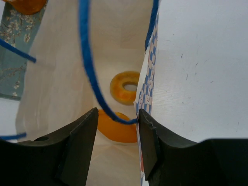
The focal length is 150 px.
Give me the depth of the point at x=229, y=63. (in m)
About 0.389 meters.
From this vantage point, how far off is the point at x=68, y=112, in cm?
It's roughly 42.4 centimeters from the lens.
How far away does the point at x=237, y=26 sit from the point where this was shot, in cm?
Somewhere near 39.5 centimeters.
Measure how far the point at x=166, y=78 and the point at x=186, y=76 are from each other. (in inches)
Estimated: 2.0 inches.
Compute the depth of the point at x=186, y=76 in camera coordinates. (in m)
The depth is 0.399 meters.
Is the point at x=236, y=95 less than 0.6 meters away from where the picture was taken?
yes
